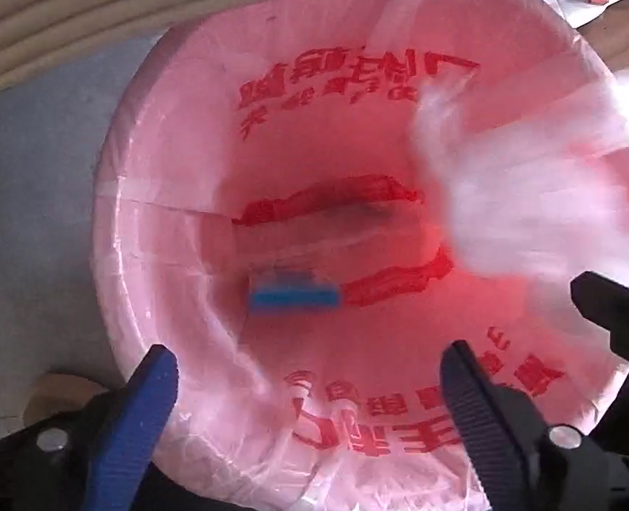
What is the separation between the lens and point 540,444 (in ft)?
0.24

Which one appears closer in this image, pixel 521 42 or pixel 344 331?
pixel 521 42

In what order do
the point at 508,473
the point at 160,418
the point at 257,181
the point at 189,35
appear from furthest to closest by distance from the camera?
1. the point at 257,181
2. the point at 189,35
3. the point at 160,418
4. the point at 508,473

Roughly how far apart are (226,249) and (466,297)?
7.20 inches

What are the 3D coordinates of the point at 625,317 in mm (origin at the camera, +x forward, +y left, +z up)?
(109, -93, -19)

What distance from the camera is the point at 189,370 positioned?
0.17 m

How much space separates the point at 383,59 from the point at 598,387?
21.5 cm

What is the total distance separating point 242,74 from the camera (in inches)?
8.09

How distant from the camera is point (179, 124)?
0.18 metres

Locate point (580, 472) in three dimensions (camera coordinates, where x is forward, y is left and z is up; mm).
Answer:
(64, -48, -40)

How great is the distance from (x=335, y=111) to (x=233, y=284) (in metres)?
0.15

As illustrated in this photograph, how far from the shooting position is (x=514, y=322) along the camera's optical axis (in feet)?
0.83

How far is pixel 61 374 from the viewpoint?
15.08 inches

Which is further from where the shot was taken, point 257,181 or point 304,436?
point 257,181

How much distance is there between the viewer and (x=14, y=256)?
394 mm

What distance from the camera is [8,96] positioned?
388 mm

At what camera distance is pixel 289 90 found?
0.26 meters

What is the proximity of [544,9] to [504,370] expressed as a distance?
0.20m

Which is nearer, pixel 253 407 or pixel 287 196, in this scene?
pixel 253 407

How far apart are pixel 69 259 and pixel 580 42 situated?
1.497 feet

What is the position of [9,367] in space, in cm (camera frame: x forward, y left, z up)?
(39.5, 33.3, -12.6)

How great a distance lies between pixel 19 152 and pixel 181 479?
1.339ft

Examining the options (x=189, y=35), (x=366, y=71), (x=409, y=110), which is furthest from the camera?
(x=409, y=110)
